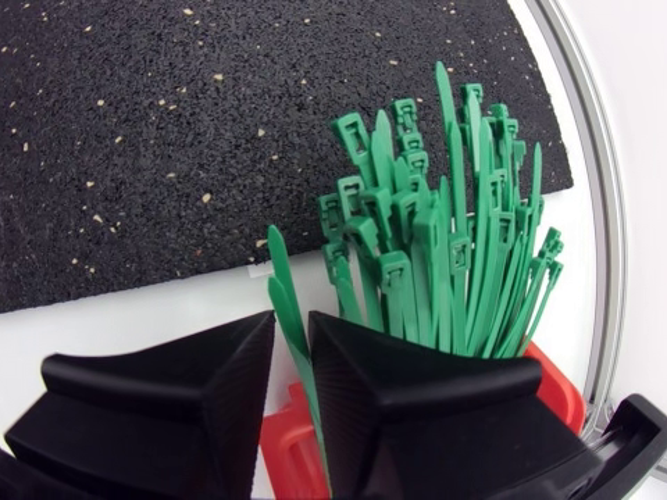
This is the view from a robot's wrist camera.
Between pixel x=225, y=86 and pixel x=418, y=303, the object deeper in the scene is pixel x=225, y=86.
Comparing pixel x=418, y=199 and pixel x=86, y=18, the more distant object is pixel x=86, y=18.
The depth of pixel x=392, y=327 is 10.4 cm.
